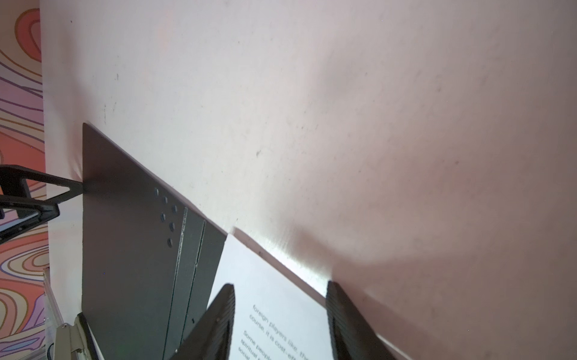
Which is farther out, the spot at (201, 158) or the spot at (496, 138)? The spot at (201, 158)
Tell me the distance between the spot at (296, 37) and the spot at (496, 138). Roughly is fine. About 85 mm
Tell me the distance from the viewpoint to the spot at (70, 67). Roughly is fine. About 284 mm
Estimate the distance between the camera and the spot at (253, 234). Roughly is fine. About 120 mm
